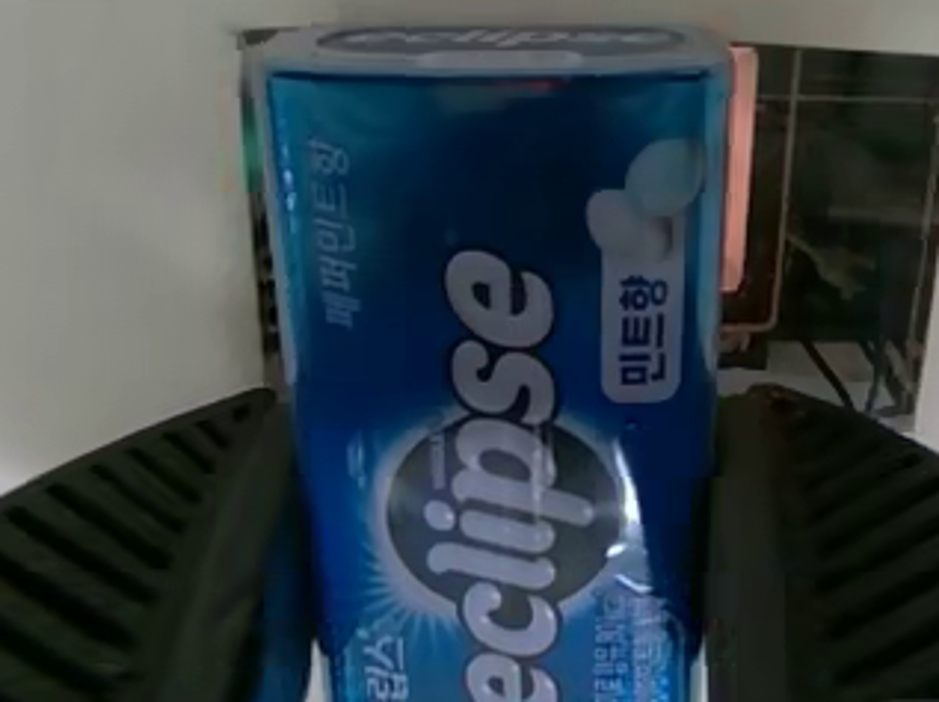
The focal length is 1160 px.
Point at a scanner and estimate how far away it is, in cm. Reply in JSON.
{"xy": [869, 214], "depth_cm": 11.5}
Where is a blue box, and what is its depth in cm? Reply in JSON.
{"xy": [490, 170], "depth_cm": 9.4}
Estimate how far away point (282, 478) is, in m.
0.11
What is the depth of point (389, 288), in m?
0.10
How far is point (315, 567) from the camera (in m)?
0.11
